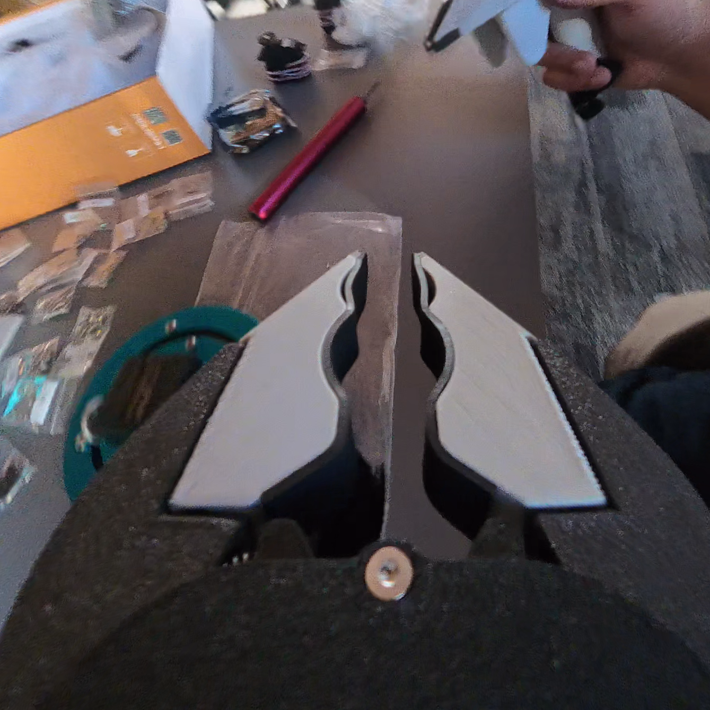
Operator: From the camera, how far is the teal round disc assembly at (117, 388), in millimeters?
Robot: Approximately 222mm.
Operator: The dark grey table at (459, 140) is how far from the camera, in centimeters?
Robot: It's about 35.9cm away.
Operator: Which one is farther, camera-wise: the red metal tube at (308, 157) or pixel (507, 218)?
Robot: The red metal tube at (308, 157) is more distant.
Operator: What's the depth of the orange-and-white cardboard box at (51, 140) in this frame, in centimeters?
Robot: It's about 41.0cm away.
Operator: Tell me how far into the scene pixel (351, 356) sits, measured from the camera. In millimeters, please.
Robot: Its depth is about 107mm.
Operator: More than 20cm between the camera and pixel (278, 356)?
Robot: No
